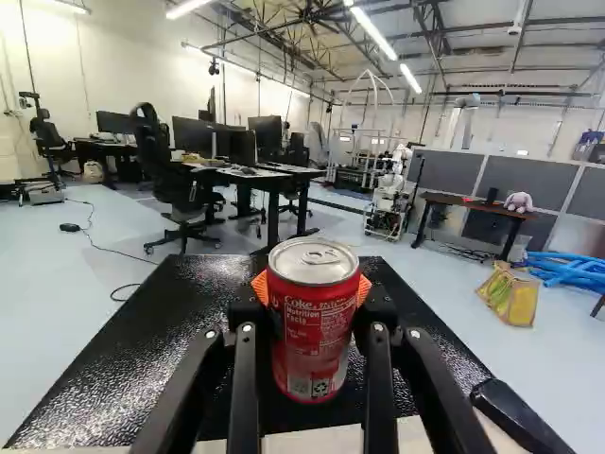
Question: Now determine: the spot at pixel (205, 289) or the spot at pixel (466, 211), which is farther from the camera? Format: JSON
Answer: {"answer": "spot at pixel (466, 211)"}

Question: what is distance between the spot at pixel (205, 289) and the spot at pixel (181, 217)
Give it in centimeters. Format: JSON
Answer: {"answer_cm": 192}

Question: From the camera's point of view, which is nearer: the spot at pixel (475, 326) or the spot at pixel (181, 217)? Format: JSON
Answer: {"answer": "spot at pixel (475, 326)"}

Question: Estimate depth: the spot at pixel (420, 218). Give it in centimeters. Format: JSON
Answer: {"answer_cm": 324}

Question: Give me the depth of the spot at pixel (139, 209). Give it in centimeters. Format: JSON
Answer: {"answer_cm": 311}

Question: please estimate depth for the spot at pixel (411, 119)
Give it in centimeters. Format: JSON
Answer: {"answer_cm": 667}

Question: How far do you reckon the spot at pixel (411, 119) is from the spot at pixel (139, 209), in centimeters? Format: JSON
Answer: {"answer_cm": 713}

